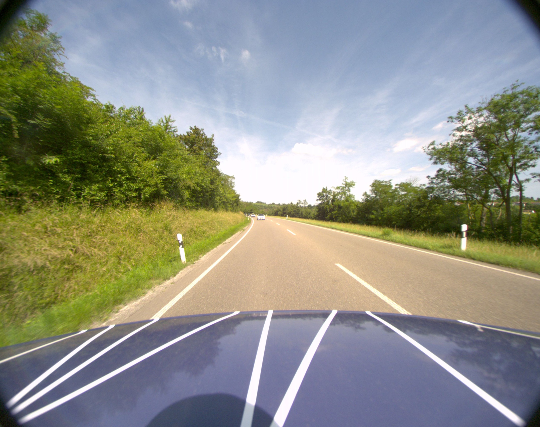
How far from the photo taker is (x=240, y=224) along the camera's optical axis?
25318 mm

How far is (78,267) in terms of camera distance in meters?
4.70

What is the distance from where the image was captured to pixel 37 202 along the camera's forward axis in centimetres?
597

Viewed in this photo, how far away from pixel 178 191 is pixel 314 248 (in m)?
12.4

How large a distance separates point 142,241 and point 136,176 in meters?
4.83

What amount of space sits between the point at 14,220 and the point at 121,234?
286cm

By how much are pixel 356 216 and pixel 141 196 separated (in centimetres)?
4285

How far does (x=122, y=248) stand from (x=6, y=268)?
115 inches

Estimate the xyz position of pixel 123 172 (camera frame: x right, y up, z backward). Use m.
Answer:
(-7.13, 2.06, -9.17)

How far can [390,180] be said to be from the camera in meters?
35.8

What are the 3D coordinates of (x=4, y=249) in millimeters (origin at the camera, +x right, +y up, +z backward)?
(-5885, -740, -4179)

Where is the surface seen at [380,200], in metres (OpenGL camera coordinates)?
(22.92, 3.10, -39.77)

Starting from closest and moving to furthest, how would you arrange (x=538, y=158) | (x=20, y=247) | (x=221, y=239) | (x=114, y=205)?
(x=20, y=247) → (x=114, y=205) → (x=221, y=239) → (x=538, y=158)

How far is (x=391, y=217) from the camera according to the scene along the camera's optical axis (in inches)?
1341

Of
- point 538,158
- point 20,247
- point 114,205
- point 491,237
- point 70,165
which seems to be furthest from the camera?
point 491,237

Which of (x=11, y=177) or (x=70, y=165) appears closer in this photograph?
(x=11, y=177)

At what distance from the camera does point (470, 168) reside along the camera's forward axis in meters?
20.7

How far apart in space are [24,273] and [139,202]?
8.02 m

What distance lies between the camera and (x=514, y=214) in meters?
19.2

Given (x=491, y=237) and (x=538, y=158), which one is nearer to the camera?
(x=538, y=158)

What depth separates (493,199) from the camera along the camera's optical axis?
803 inches

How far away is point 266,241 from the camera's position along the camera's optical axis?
36.5 ft
